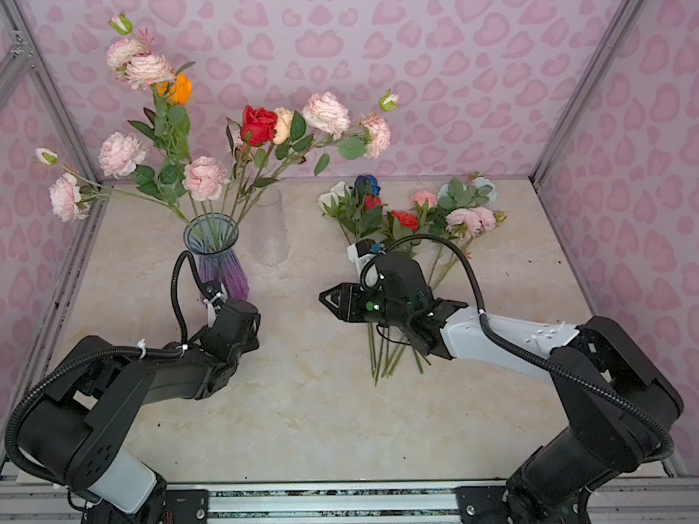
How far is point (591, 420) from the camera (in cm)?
46.7
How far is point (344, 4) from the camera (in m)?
0.930
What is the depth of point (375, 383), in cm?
88.8
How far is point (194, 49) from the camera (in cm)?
99.3
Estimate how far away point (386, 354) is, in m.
0.918
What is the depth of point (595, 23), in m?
0.952
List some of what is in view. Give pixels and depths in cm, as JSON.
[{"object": "aluminium base rail", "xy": [618, 511], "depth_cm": 75.6}, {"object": "diagonal aluminium frame strut", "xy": [13, 69], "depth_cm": 88.5}]
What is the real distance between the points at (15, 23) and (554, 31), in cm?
108.3
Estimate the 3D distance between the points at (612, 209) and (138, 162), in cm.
98.0
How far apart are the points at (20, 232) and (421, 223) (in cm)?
88.2
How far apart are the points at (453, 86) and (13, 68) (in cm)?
91.6
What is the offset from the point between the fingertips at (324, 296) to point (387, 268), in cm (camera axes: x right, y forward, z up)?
8.3, -17.9, 7.1
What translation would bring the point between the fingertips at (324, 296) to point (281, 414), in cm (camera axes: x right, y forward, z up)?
-8.2, -4.0, -21.0
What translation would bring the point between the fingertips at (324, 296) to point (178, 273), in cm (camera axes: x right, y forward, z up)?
-23.8, -17.7, 6.3
